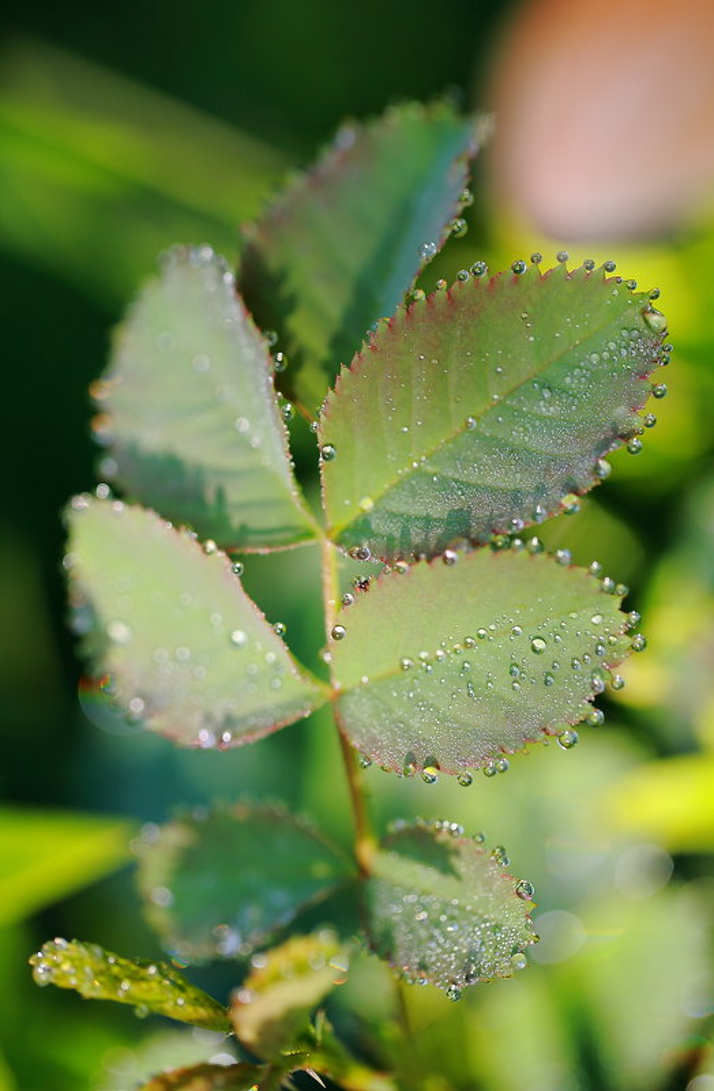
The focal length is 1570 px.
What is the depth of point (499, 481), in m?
0.082
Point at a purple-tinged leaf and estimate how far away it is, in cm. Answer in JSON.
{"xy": [354, 236], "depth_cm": 9.6}
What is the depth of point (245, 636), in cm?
8.6
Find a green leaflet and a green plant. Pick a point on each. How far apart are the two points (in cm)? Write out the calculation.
Green leaflet: pixel (485, 407), depth ~ 8.2 cm
Green plant: pixel (394, 635), depth ~ 8.4 cm
Gap in the image plane ~ 1.3 cm
Depth gap = 8.4 - 8.2 = 0.2 cm
Distance = sqrt(gap in the image plane**2 + depth gap**2) = sqrt(1.3**2 + 0.2**2) = 1.3 cm
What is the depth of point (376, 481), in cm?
8.6
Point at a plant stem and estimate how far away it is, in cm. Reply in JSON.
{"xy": [346, 751], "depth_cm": 8.9}
